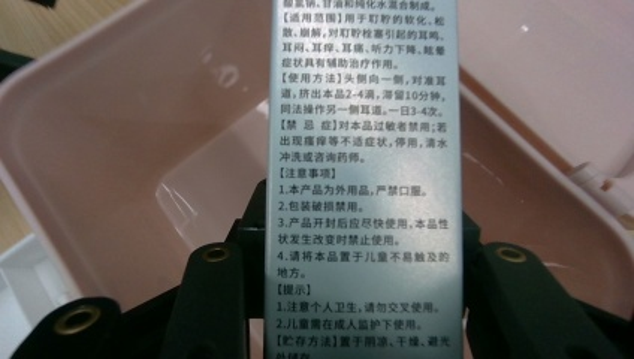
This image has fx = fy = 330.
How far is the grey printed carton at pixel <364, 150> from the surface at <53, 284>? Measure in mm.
270 mm.

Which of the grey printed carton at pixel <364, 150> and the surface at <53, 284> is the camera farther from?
The surface at <53, 284>.

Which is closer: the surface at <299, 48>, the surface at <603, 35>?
The surface at <299, 48>.

